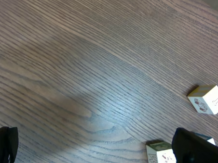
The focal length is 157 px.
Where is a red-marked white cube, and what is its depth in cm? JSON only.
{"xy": [207, 98], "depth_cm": 21.2}
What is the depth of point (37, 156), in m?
0.20
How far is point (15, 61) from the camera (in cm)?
21.1
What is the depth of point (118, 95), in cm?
22.7
